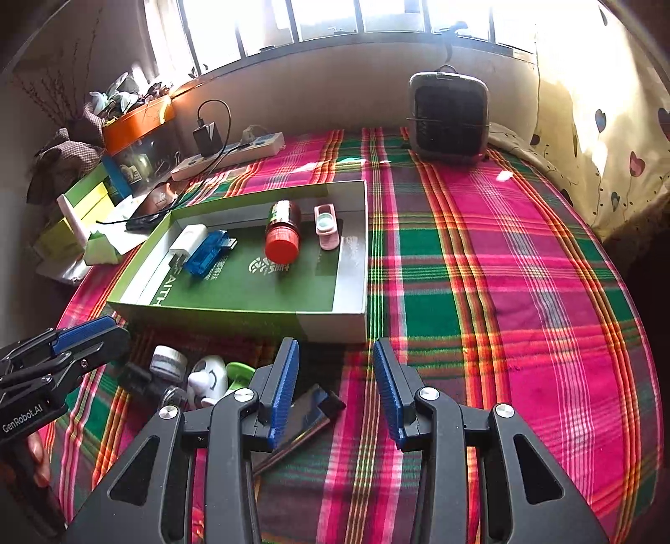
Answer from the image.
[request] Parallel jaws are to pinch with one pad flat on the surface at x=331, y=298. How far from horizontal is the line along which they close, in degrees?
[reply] 89
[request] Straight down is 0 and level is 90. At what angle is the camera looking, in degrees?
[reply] 44
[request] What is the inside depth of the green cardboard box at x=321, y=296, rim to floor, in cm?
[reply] 3.3
